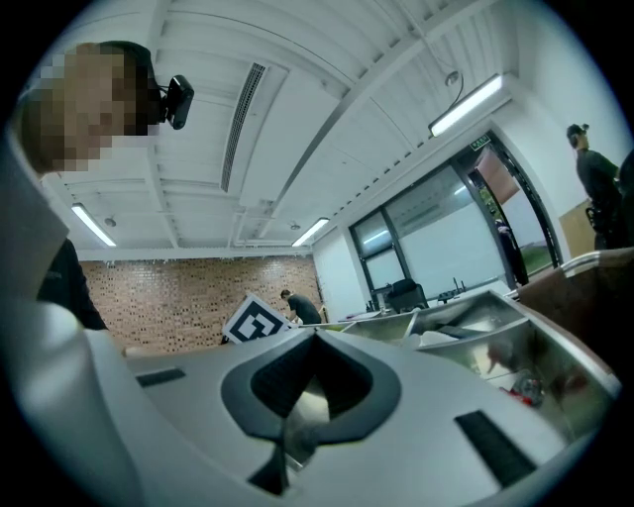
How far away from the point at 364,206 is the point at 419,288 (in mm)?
2083

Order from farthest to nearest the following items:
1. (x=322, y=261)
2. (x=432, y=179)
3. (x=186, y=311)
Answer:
(x=322, y=261) → (x=186, y=311) → (x=432, y=179)

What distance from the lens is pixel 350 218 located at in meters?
3.522

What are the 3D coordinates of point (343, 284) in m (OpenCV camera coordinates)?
(0.644, 0.771, 3.584)

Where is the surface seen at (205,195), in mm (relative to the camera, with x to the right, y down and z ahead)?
(-1784, -925, 2000)

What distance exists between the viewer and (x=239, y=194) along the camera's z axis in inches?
86.28

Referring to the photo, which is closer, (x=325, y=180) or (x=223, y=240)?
(x=325, y=180)

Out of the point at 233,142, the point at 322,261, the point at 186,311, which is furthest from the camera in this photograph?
the point at 322,261

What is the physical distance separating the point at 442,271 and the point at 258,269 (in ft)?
13.755

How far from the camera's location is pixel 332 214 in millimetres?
3664

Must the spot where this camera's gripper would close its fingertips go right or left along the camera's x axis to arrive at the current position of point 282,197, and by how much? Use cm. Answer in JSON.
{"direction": "left", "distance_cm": 54.4}

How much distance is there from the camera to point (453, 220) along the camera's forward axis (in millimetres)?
2055

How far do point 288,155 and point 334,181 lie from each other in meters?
1.277

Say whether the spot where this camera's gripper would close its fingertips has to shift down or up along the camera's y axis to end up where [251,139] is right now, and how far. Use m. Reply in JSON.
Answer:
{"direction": "up", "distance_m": 1.377}

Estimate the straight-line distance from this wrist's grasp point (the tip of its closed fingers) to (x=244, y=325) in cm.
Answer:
11.3

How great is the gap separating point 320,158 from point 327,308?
11.624ft

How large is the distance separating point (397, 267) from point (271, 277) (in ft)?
10.326

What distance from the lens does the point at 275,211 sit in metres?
2.662

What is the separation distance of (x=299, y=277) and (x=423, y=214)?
3.517 meters

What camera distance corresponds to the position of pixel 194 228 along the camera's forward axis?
2621 mm

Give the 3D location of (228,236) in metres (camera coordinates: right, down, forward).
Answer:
(-2.136, -0.411, 3.309)

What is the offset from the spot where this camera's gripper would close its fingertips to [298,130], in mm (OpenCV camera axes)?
(-169, -1243, 1102)

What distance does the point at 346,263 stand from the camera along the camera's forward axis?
11.586 feet

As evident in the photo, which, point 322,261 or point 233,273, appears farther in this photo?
point 322,261

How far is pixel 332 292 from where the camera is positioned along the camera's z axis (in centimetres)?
387.5

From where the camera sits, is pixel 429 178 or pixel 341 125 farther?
pixel 429 178

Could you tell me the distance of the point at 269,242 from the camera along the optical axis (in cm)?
391.7
